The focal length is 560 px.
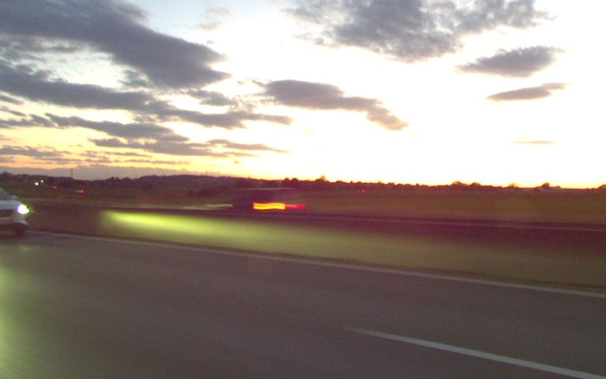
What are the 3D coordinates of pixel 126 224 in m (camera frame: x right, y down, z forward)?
(-5.23, 0.99, 16.67)

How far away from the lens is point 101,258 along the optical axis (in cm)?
1213

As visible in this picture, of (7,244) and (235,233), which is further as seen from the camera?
(7,244)

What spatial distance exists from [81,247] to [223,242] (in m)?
3.98

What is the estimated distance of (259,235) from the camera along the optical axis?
1288cm

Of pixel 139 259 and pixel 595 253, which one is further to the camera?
pixel 139 259

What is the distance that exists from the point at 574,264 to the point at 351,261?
3993 millimetres

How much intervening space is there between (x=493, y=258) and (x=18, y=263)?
911 cm

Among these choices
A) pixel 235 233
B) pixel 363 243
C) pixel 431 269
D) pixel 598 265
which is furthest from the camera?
pixel 235 233

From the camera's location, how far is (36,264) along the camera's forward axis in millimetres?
11091

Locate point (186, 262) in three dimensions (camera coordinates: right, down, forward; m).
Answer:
(-2.32, 1.40, 11.23)

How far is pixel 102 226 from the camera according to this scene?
17.5 meters

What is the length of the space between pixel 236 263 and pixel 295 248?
1493 millimetres

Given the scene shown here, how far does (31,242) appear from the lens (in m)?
16.1

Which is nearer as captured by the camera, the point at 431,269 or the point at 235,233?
the point at 431,269

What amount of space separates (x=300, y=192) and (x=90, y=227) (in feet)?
45.3

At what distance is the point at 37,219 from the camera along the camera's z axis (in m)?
20.8

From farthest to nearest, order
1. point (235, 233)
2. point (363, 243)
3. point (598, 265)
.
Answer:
1. point (235, 233)
2. point (363, 243)
3. point (598, 265)

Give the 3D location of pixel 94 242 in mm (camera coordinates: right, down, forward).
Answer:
(-5958, 1448, 16067)

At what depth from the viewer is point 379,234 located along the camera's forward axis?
10.7 metres

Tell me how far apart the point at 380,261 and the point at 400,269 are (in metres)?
0.49

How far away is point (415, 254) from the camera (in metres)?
10.1

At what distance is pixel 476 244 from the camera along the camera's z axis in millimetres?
9383
